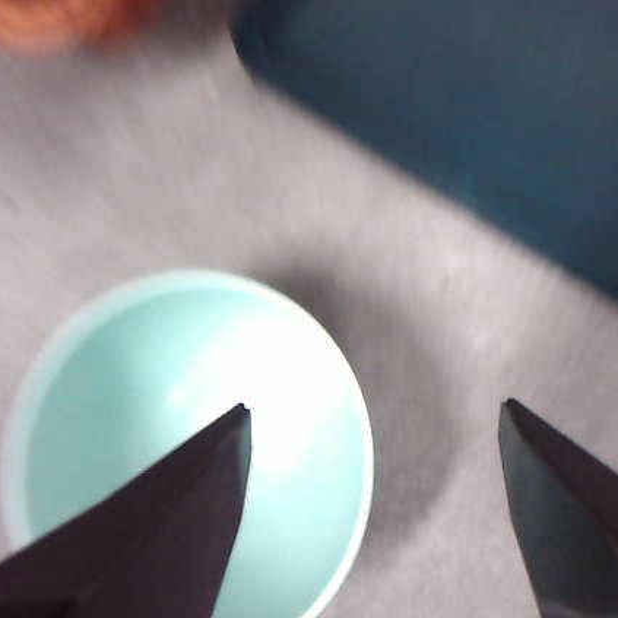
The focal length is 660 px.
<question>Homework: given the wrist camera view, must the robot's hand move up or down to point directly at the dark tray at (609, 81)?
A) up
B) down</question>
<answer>A) up</answer>
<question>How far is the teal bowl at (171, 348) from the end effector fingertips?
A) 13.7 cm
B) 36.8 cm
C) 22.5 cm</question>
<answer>A) 13.7 cm</answer>
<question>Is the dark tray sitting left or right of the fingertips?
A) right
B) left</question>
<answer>A) right</answer>
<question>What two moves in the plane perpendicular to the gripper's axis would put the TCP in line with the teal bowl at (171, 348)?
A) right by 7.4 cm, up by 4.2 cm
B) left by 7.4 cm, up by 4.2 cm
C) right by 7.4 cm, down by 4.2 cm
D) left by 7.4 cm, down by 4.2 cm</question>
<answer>D) left by 7.4 cm, down by 4.2 cm</answer>
